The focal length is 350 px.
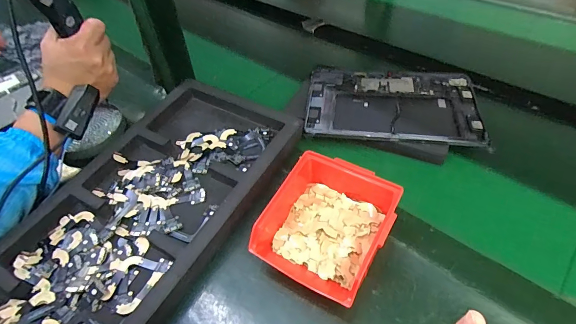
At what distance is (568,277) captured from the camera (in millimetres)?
370

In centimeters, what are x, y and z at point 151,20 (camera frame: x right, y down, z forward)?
(-18.9, -19.7, 47.9)

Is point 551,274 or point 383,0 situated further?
point 383,0

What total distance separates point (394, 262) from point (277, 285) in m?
0.13

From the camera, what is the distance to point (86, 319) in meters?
0.35

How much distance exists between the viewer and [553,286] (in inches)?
14.36

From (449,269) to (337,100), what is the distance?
0.967 ft

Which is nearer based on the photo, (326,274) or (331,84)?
(326,274)

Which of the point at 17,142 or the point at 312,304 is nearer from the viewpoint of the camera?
the point at 312,304

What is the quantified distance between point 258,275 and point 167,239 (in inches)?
4.57

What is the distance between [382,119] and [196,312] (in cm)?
35.7

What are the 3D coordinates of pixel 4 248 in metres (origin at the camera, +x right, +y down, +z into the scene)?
(-0.322, 0.098, 0.393)

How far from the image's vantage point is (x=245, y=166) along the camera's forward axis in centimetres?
46.9

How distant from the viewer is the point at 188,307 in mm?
371

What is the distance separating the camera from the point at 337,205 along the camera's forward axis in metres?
0.41

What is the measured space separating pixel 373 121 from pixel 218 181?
9.54 inches

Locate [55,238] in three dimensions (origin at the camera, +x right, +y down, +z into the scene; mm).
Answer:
(-284, 94, 421)

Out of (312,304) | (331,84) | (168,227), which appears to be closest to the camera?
(312,304)

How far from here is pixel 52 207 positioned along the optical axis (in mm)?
431

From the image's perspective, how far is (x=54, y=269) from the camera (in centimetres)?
39.1

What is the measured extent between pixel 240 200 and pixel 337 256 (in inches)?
5.20

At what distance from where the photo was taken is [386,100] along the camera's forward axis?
54.6 cm

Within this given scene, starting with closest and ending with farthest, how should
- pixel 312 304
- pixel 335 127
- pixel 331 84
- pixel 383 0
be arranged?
1. pixel 312 304
2. pixel 335 127
3. pixel 331 84
4. pixel 383 0
